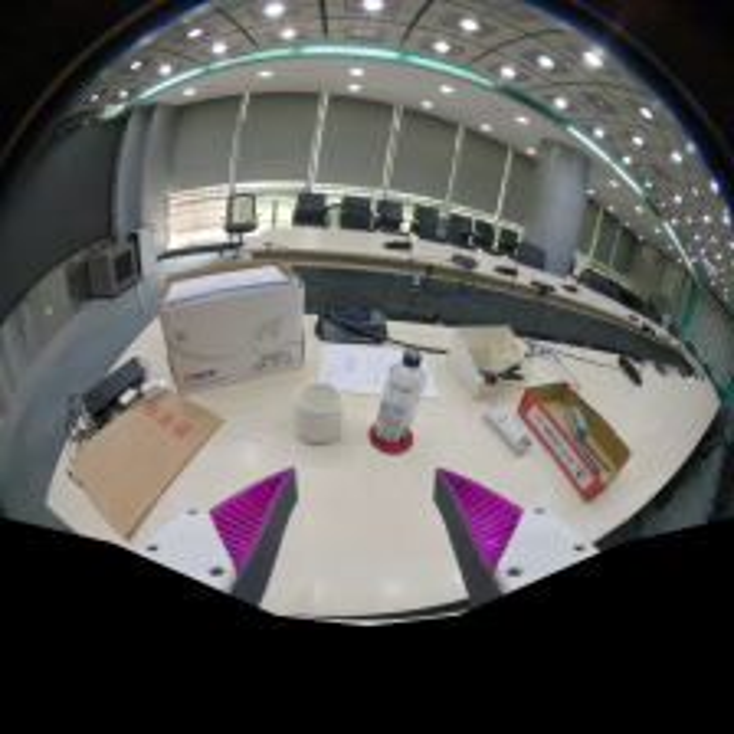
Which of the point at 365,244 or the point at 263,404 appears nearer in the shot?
the point at 263,404

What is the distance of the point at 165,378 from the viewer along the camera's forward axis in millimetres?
582

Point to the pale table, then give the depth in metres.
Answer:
(362, 525), 0.399 metres

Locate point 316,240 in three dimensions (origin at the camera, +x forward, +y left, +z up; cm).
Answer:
(194.2, 38.6, 91.5)

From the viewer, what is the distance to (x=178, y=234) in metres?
3.838

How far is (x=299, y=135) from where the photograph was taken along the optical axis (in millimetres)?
3518

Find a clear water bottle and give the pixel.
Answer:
(398,401)

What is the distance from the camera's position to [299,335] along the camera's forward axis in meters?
0.644

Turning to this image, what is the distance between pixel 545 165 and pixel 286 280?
4884 millimetres

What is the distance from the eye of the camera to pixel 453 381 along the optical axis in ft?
2.463

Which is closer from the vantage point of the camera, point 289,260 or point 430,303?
point 289,260

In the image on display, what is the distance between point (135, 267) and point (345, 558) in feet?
13.927

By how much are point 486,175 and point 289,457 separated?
6.341m

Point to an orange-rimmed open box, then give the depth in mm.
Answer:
[578,434], 596 mm

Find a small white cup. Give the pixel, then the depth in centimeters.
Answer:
[319, 414], 47.6 centimeters

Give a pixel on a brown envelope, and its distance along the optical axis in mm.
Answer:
[139,460], 385 mm

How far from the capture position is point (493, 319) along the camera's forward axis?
2.178 metres

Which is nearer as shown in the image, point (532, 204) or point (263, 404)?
point (263, 404)

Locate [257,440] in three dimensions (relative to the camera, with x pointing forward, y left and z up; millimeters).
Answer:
(502, 212, -143)

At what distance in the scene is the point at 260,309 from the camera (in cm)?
54.8

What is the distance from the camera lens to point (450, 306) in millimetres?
2104

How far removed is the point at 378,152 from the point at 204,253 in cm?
349.8
